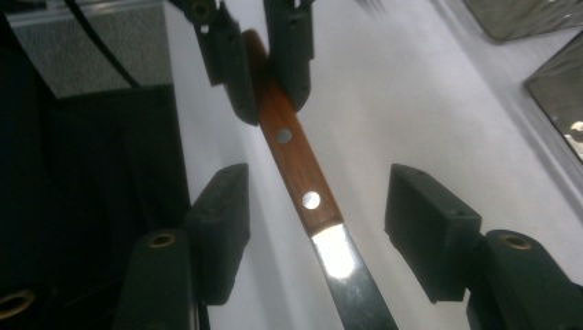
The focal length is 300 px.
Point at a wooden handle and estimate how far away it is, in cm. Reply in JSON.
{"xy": [318, 212], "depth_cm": 9.5}
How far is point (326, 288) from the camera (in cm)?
15.2
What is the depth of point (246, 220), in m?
0.097
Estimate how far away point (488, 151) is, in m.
0.191
